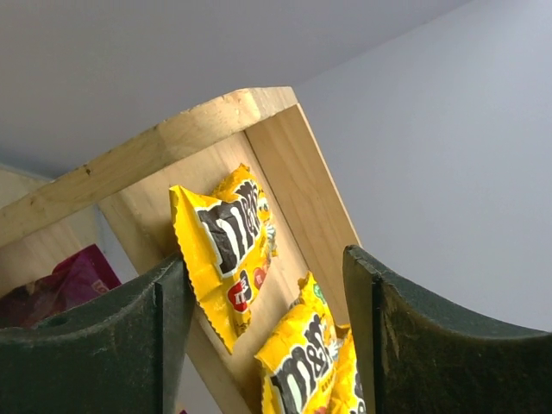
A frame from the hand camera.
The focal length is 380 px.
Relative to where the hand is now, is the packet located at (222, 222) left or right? left
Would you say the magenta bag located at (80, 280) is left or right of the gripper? left
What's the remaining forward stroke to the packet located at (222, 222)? 1.0 cm
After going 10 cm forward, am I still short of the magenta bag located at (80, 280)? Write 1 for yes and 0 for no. 0
